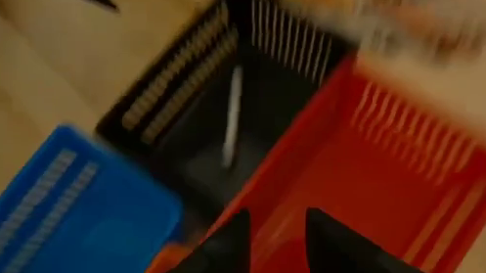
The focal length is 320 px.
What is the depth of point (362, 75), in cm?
19.4
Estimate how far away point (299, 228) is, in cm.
22.9
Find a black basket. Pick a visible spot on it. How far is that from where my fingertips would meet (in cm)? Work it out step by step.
Where the fingertips would meet: at (281, 218), depth ≈ 10.9 cm
Black basket: at (163, 124), depth ≈ 25.7 cm
Ahead = object depth - fingertip depth = 25.7 - 10.9 = 14.8 cm
Right of the fingertips ≈ -8.1 cm
Down from the fingertips ≈ -5.0 cm
Distance = sqrt(ahead^2 + right^2 + down^2) = sqrt(14.8^2 + (-8.1)^2 + (-5.0)^2) = 17.6 cm
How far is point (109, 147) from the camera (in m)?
0.221
